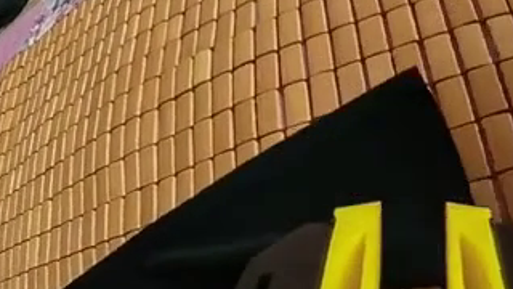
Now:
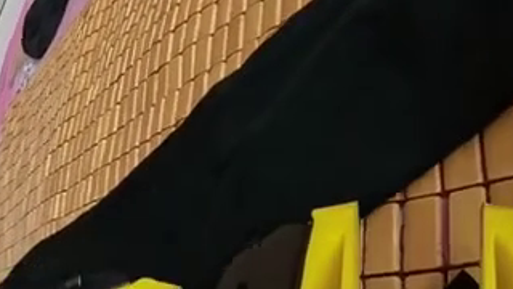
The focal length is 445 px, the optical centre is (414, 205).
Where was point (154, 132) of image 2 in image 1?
[99, 239]
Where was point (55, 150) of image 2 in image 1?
out of view
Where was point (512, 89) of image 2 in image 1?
hidden
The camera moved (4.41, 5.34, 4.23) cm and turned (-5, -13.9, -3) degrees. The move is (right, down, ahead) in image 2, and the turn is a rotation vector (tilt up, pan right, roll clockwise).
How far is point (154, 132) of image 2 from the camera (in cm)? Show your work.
In image 1: (99, 239)
Lens distortion: too large to triangulate
Depth ≈ 37.1 cm
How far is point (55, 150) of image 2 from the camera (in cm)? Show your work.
In image 1: out of view, so can't triangulate
Depth ≈ 53.4 cm
